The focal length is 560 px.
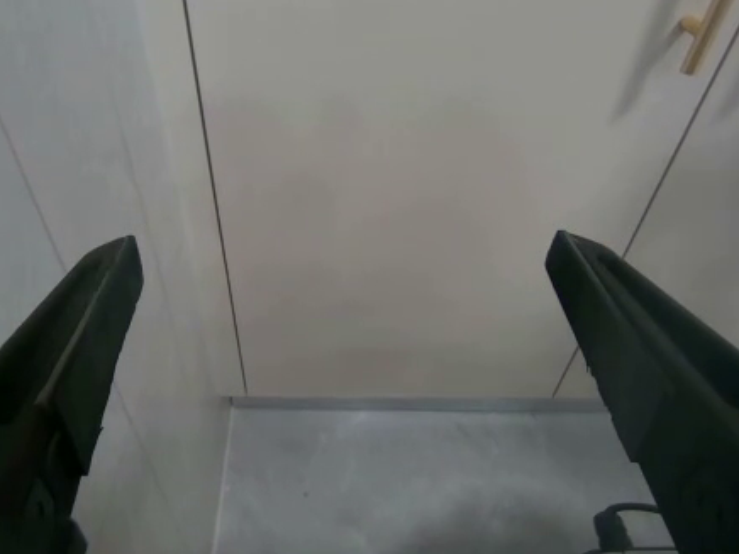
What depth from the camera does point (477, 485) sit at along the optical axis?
0.76 metres

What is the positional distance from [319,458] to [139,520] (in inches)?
14.93

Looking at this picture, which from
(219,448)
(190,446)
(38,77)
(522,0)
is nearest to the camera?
(38,77)

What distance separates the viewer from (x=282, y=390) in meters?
0.71

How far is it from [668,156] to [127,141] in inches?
16.61

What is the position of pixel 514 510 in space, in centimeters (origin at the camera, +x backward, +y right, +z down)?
(-74.1, 18.6, 30.5)

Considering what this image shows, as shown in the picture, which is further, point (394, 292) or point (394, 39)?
point (394, 292)

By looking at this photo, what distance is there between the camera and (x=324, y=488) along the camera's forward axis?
0.73m

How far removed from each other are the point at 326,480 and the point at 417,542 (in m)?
0.14

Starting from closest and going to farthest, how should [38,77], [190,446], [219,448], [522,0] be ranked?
1. [38,77]
2. [522,0]
3. [190,446]
4. [219,448]

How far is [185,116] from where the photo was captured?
445 mm

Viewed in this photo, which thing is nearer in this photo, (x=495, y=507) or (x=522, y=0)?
(x=522, y=0)

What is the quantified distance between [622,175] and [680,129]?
0.05 m

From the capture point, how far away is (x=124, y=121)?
353 mm

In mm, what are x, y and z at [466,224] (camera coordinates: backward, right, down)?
(-530, 89, -50)

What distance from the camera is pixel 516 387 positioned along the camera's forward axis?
720 millimetres

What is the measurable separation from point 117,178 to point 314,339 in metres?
0.35

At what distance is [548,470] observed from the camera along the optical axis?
0.78 metres

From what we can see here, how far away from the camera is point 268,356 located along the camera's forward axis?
0.66 m

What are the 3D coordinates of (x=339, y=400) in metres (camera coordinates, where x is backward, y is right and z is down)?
(-0.801, -0.045, 0.179)

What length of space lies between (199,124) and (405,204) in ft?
0.64

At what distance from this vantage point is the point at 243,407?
2.585 feet

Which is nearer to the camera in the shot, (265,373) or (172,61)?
(172,61)
